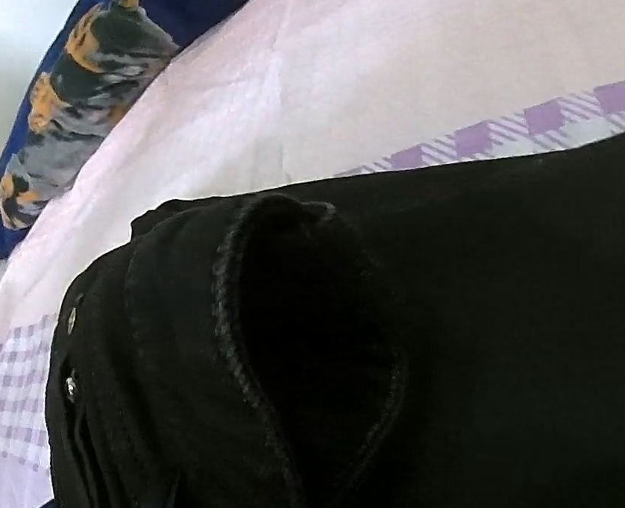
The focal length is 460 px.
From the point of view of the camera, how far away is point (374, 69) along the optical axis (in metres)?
0.191

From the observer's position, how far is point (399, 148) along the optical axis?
16.3 centimetres

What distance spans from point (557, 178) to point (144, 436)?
0.127m

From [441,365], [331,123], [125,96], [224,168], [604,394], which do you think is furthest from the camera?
[125,96]

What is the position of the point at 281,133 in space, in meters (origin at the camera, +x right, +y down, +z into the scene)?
(-0.013, -0.058, 0.216)

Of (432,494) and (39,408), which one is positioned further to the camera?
(39,408)

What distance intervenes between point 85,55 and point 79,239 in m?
0.173

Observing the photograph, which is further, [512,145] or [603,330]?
[512,145]

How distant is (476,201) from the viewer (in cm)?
11.4

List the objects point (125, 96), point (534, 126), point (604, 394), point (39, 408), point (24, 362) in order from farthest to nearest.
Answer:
1. point (125, 96)
2. point (24, 362)
3. point (39, 408)
4. point (534, 126)
5. point (604, 394)

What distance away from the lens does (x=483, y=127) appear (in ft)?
0.466

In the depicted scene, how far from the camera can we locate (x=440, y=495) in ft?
0.305

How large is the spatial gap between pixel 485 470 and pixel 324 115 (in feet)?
0.517

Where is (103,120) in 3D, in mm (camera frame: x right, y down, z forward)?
(-202, -145, 420)

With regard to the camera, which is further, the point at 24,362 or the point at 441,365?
the point at 24,362

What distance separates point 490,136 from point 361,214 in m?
0.051

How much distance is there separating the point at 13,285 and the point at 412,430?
556 mm

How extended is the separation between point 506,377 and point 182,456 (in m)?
0.080

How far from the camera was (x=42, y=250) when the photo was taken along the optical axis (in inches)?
17.67

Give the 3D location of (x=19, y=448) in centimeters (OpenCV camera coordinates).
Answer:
(-24.1, 15.1, 29.8)

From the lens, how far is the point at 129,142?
0.379 meters

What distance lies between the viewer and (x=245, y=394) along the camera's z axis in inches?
3.50

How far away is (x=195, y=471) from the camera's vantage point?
99 millimetres
